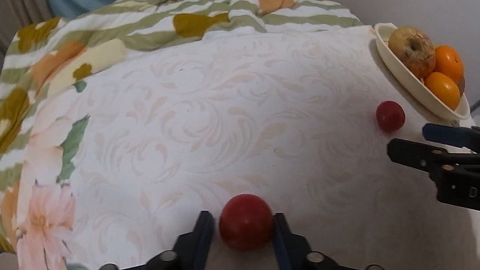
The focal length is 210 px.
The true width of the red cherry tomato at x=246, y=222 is 1.1 inches.
